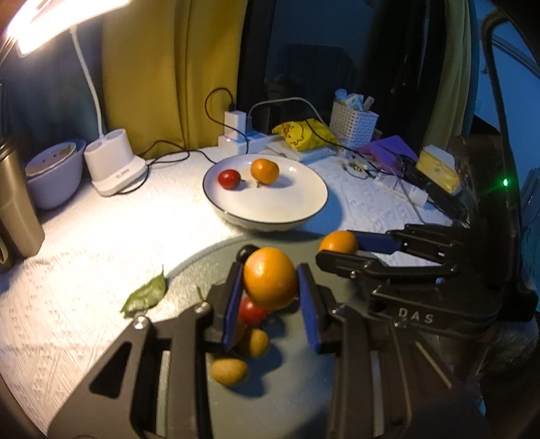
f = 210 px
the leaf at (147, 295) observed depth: 6.4 inches.
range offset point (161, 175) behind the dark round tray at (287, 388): 8.0 inches.
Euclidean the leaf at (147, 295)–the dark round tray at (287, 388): 5.8 inches.
